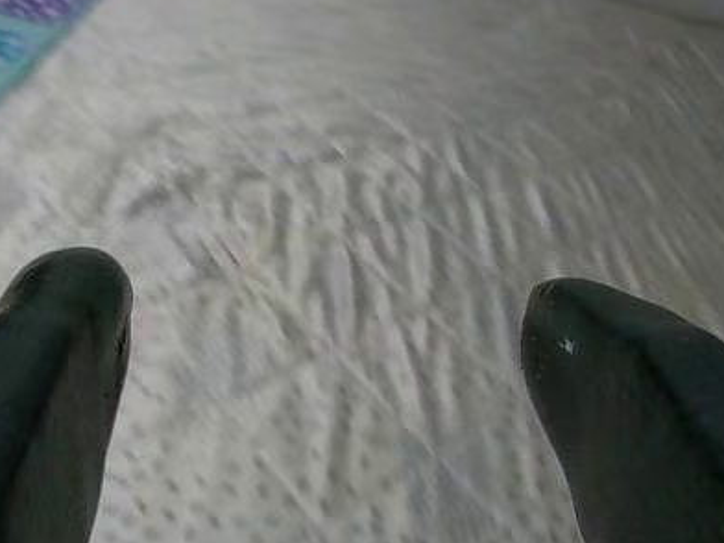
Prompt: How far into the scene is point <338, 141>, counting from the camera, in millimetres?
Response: 733 millimetres

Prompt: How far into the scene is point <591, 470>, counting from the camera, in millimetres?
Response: 88 millimetres

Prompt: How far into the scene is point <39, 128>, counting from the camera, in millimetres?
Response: 610 millimetres

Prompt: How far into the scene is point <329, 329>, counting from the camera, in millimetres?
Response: 534 millimetres

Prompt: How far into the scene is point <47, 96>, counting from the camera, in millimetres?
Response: 647 millimetres

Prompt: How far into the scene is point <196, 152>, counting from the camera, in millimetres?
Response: 651 millimetres

